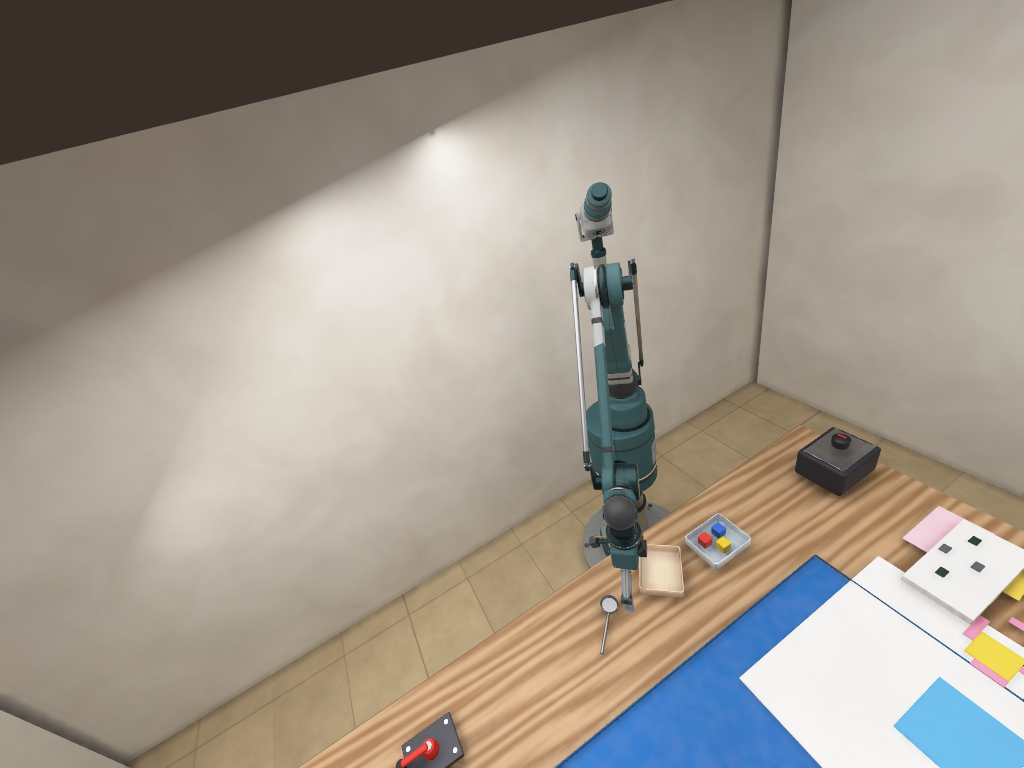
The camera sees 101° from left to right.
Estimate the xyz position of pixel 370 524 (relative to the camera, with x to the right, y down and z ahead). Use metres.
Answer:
(-0.705, 0.700, 2.111)

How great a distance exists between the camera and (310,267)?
60.48 inches

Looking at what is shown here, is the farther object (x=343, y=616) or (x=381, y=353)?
(x=343, y=616)

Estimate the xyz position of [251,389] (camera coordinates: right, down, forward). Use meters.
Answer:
(-0.990, 0.021, 1.610)

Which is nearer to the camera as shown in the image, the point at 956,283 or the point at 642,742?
the point at 642,742

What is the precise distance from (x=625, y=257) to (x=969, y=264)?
144.4 centimetres

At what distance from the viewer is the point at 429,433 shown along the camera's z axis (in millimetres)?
2055

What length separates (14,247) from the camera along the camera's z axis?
1182 mm

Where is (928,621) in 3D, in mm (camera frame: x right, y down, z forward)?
(1079, 615, 1097)

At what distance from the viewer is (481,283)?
186.6cm

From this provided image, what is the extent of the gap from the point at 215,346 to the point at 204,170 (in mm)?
569

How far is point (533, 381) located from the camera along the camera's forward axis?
7.287 ft

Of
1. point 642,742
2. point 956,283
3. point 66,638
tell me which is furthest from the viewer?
point 956,283

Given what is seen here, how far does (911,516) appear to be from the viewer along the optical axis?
133.7cm

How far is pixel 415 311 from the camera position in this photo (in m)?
1.780

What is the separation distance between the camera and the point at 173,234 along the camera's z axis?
4.350 feet

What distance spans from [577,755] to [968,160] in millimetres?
2551

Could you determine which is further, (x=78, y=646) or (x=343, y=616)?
(x=343, y=616)

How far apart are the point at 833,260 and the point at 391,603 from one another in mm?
3085

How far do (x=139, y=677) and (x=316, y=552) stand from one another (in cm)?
87.5

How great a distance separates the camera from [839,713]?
99.4cm

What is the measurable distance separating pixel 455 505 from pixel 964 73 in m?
2.830

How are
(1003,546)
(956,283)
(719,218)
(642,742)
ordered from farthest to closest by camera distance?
(719,218)
(956,283)
(1003,546)
(642,742)
